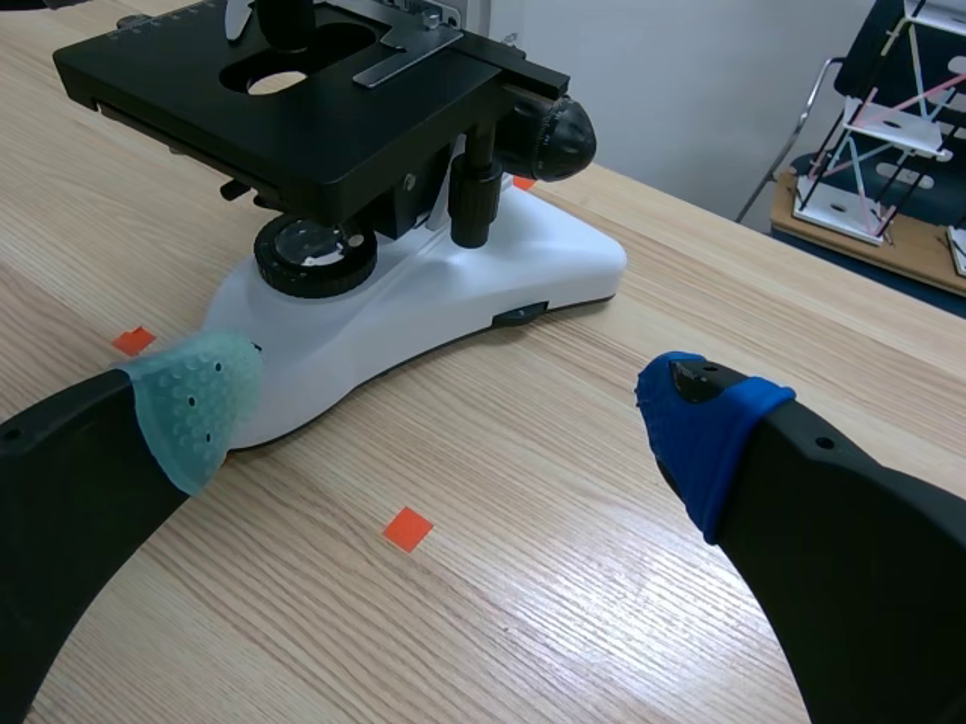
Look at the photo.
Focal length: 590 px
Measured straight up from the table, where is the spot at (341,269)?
Measured up from the table, the spot at (341,269) is at 0.084 m.
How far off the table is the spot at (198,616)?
Relative to the table, the height of the spot at (198,616) is 0.000 m.
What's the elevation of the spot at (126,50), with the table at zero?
Relative to the table, the height of the spot at (126,50) is 0.186 m.
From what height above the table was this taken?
The lens's height over the table is 0.302 m.
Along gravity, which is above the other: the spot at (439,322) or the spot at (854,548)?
Of the spot at (439,322) and the spot at (854,548), the spot at (854,548) is higher.
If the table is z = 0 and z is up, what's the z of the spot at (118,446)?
The spot at (118,446) is 0.215 m above the table.
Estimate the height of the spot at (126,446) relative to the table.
Measured up from the table, the spot at (126,446) is at 0.213 m.
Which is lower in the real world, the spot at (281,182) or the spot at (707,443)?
Of the spot at (281,182) and the spot at (707,443), the spot at (281,182) is lower.
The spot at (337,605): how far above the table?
The spot at (337,605) is 0.000 m above the table.
